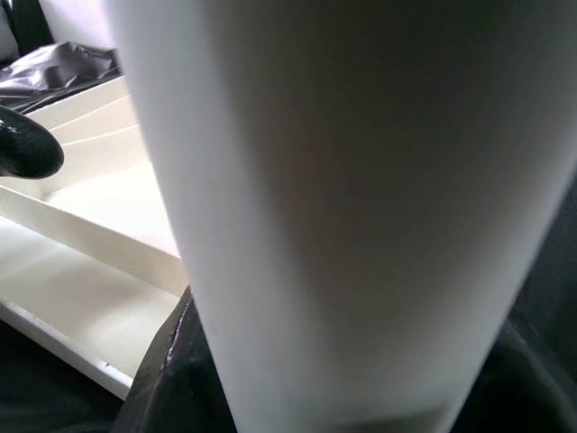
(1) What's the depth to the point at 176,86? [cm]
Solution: Roughly 5.4 cm from the viewpoint.
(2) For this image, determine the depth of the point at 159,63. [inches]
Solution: Approximately 2.1 in.
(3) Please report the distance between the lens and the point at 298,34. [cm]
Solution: The camera is 4.4 cm from the point at 298,34.
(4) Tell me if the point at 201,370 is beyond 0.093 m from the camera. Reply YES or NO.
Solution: NO.
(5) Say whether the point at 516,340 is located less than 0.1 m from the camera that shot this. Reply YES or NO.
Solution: YES.
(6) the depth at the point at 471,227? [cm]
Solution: Looks like 5.8 cm.
